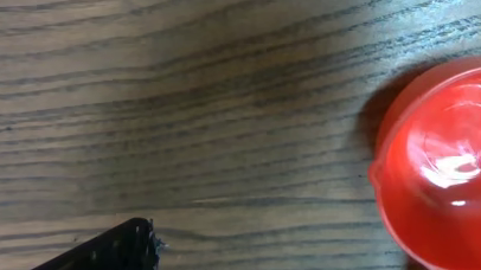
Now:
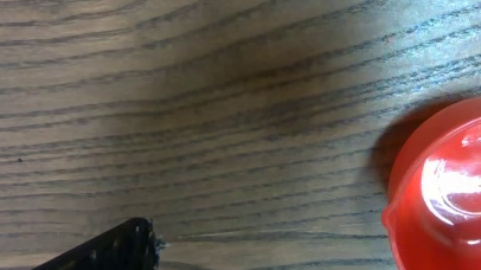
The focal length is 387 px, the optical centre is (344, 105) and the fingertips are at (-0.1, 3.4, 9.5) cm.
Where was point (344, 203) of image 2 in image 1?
[332, 168]
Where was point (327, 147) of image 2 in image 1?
[315, 112]
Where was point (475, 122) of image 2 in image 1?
[458, 77]
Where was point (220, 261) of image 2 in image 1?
[212, 226]
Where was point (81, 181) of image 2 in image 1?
[70, 149]
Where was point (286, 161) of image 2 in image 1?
[274, 127]
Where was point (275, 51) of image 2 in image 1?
[263, 17]
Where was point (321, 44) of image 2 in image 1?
[308, 9]
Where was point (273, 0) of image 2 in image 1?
out of view
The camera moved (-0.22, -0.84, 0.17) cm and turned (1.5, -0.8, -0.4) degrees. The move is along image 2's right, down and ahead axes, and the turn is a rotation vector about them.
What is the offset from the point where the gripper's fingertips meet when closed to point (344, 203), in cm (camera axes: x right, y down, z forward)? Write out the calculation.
Match in image 1: (332, 168)
Lens distortion: small
With the camera's turn undone = (332, 168) rotated by (-1.5, 0.8, 0.4) degrees = (337, 178)
Disparity in y = 178 − 203 = -25 px
Pixels from centre = 178 − 105 = 73 px
Depth = (focal length × move down − pixels from centre × move ahead) ÷ disparity = (387 × (-0.84) − 73 × 0.17) ÷ (-25) = (-325.08 − 12.41) ÷ (-25) = -337.49 ÷ (-25) = 13.5 cm
Right of the camera = (x − centre x) × depth ÷ focal length = (344 − 344) × 13.5 ÷ 387 = 0.0 cm
Down from the camera = (y − centre y) × depth ÷ focal length = (203 − 105) × 13.5 ÷ 387 = 3.4 cm
Offset = (right, down, depth) − fingertips = (0.0, 3.4, 13.5) − (-0.1, 3.4, 9.5) = (0.1, 0.0, 4.0) cm
Would closing now pinch that exact spot? no
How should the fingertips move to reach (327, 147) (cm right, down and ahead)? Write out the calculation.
Match in image 1: (315, 112)
Lens distortion: small
With the camera's turn undone = (315, 112) rotated by (-1.5, 0.8, 0.4) degrees = (320, 122)
Disparity in y = 122 − 147 = -25 px
Pixels from centre = 122 − 105 = 17 px
Depth = (focal length × move down − pixels from centre × move ahead) ÷ disparity = (387 × (-0.84) − 17 × 0.17) ÷ (-25) = (-325.08 − 2.89) ÷ (-25) = -327.97 ÷ (-25) = 13.1 cm
Right of the camera = (x − centre x) × depth ÷ focal length = (327 − 344) × 13.1 ÷ 387 = -0.6 cm
Down from the camera = (y − centre y) × depth ÷ focal length = (147 − 105) × 13.1 ÷ 387 = 1.4 cm
Offset = (right, down, depth) − fingertips = (-0.6, 1.4, 13.1) − (-0.1, 3.4, 9.5) = (-0.5, -2.0, 3.6) cm
Would closing now pinch that exact spot? no
